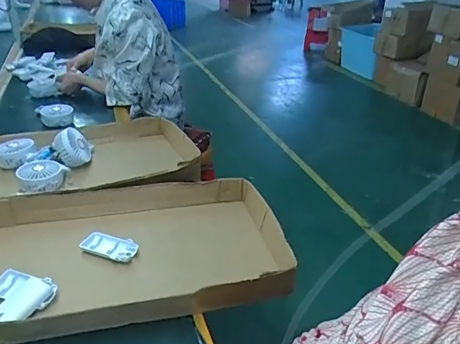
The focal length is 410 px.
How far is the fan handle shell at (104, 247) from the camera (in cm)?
68.9
